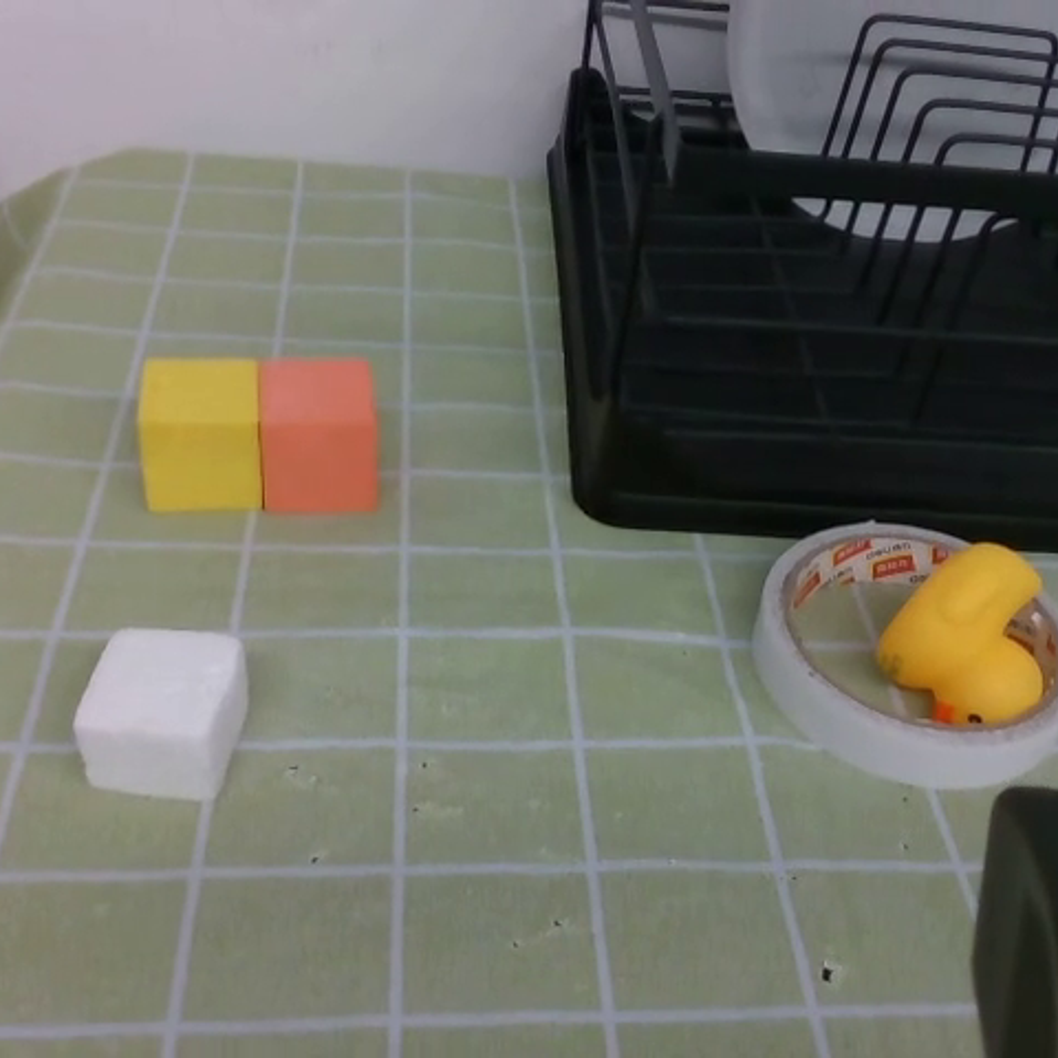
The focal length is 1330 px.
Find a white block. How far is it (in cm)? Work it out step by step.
Position in the image: (164, 710)
Opposite edges: (150, 796), (170, 630)
Size in pixels = √((170 − 150)² + (796 − 630)²) = 167 px
Actual size ≈ 4.4 cm
Depth = focal length × actual size ÷ size in pixels = 1330 × 4.4 ÷ 167 = 35.0 cm
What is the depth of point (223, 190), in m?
0.65
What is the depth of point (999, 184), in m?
0.41
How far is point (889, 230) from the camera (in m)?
0.64
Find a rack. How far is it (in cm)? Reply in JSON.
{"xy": [867, 463], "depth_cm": 46.5}
